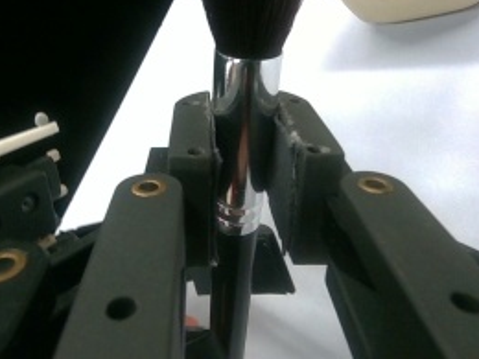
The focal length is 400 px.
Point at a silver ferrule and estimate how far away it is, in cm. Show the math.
Location: (245, 78)
Endpoints: (236, 234), (247, 60)
Size in pixels = sqrt((247 - 236)^2 + (234 - 60)^2) = 174 px
Actual size: about 4.0 cm
Distance from the camera = focal length * actual size / size in pixels = 400 * 4.0 / 174 = 9.2 cm
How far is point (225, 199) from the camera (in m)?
0.093
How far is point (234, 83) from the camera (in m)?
0.085
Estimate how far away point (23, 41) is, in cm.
92.3
